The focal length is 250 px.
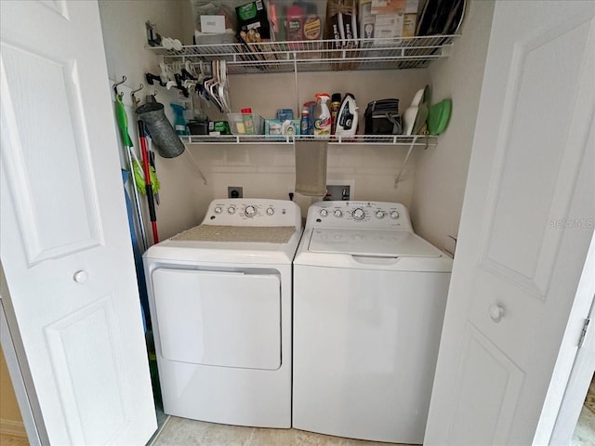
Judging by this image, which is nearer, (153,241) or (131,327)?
(131,327)

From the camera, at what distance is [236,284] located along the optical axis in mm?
1218

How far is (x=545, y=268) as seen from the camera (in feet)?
1.89

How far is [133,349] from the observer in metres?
1.16

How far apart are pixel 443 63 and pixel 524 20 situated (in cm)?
92

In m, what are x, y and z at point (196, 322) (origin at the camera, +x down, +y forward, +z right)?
(0.52, 1.30, -0.53)

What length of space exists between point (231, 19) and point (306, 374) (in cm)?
209

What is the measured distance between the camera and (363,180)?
1946 millimetres

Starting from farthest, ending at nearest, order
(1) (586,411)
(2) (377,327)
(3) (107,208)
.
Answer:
(2) (377,327)
(3) (107,208)
(1) (586,411)

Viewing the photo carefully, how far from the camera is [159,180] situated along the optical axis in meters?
1.58

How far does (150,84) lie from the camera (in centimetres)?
147

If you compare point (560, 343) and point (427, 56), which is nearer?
point (560, 343)

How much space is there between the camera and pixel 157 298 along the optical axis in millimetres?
1302

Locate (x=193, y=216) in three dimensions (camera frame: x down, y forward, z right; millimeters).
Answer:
(-59, 2084, -871)

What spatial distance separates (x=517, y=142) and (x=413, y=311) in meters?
0.82

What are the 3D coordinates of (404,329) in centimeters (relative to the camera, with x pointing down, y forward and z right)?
(51, 120, 52)

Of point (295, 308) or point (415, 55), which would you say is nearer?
point (295, 308)

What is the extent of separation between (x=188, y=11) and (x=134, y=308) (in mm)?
2059

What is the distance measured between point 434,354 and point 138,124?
198 centimetres

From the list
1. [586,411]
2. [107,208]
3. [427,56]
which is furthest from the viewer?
[427,56]

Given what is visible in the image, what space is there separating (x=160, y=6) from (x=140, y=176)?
1134 mm

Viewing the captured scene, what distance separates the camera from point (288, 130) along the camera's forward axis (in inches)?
63.7

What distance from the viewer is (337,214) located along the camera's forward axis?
5.64 feet
